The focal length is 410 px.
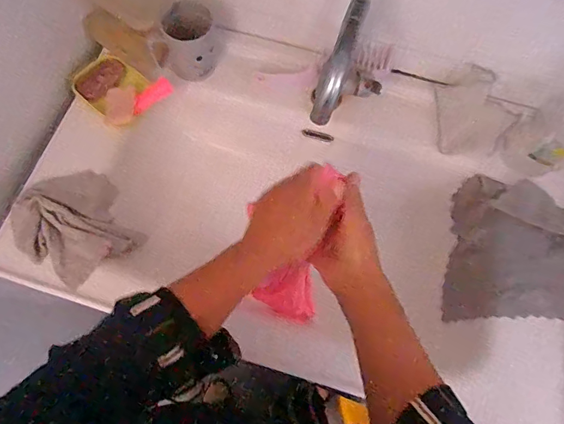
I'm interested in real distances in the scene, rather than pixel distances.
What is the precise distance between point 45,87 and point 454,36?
0.619 meters

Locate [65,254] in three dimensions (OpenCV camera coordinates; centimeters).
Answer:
(-31.3, 6.0, 57.2)

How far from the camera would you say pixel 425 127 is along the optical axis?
71.7 cm

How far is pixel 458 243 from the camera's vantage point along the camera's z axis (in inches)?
27.18

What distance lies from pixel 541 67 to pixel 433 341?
17.09 inches

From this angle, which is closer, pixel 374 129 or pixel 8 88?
pixel 8 88

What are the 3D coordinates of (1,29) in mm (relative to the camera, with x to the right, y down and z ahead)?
(-335, -217, 448)

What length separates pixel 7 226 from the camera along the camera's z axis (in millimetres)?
548

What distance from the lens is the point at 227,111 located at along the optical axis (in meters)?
0.689

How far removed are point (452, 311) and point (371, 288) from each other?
299 mm

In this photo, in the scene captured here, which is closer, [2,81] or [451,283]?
[2,81]

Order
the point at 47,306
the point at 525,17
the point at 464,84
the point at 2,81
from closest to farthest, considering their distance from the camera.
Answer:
the point at 2,81
the point at 525,17
the point at 464,84
the point at 47,306

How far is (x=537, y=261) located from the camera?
0.629 metres

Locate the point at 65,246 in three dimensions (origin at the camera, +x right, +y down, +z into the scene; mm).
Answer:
(-312, 49, 571)

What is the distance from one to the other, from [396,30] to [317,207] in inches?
14.91

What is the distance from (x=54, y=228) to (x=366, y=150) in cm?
52.7

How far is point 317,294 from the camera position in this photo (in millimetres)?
631

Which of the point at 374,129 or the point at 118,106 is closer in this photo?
the point at 118,106

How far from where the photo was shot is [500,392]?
1.861 ft

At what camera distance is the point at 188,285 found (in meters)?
0.391

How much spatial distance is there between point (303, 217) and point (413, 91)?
1.305ft

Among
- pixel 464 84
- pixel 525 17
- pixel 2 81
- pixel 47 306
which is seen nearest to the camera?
pixel 2 81

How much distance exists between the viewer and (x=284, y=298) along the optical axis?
1.865 feet
